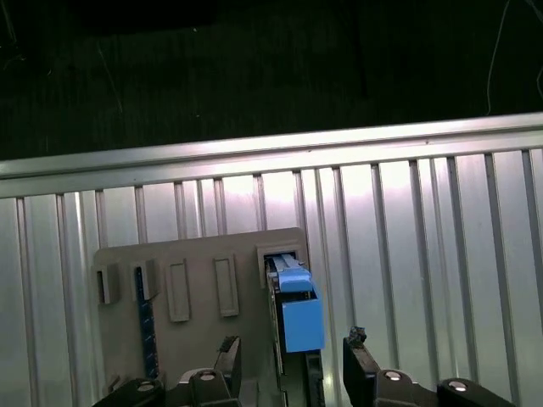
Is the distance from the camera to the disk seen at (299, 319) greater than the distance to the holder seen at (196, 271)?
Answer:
No.
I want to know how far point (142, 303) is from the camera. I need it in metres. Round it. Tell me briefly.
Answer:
0.30 metres, roughly.
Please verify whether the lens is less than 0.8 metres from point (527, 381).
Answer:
Yes.
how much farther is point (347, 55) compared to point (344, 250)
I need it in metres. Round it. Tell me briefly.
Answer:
by 0.80 metres
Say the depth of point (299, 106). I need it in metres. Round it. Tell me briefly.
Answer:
Looks like 1.12 metres.
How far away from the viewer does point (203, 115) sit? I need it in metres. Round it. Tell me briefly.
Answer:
Somewhere near 1.12 metres.
